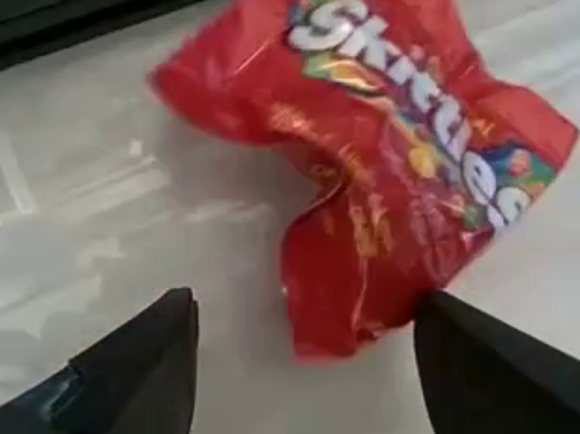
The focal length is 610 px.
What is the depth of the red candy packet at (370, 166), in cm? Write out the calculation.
True size ≈ 6.2 cm
Opposite edges: (230, 6), (461, 269)
Size in pixels = √((461 - 230)² + (269 - 6)²) = 350 px
Depth = focal length · true size / size in pixels = 610 · 6.2 / 350 = 10.8 cm
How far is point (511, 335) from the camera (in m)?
0.08
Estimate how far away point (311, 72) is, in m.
0.11
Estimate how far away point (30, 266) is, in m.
0.12
